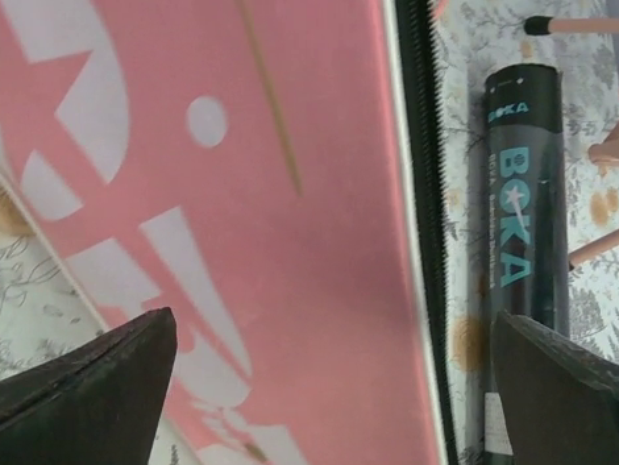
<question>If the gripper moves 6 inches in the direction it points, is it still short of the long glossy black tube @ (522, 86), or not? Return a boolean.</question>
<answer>True</answer>
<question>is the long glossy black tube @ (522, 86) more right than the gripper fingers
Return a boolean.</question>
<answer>True</answer>
